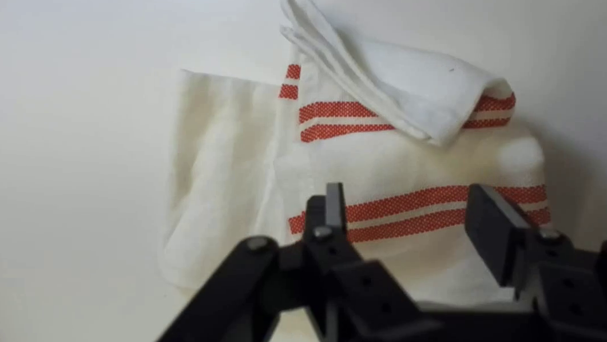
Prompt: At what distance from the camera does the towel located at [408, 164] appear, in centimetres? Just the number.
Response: 21.3

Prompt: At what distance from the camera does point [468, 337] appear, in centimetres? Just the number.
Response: 8.7

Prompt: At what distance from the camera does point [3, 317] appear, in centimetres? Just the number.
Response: 38.7

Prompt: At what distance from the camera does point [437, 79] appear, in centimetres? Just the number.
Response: 20.4

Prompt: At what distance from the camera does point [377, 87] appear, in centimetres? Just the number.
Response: 22.0

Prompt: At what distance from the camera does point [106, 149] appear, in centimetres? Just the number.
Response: 33.7

